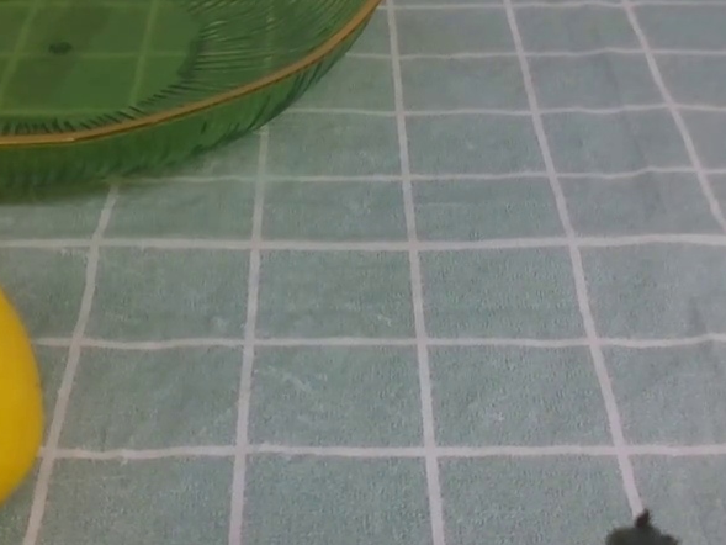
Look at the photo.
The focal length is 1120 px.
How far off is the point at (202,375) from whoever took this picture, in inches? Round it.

12 inches

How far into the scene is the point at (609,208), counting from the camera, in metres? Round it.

0.36 metres

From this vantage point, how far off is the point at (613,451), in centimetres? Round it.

28 centimetres

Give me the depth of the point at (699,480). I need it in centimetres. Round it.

28 centimetres

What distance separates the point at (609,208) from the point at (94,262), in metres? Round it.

0.16 metres

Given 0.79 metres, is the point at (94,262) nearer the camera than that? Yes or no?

Yes

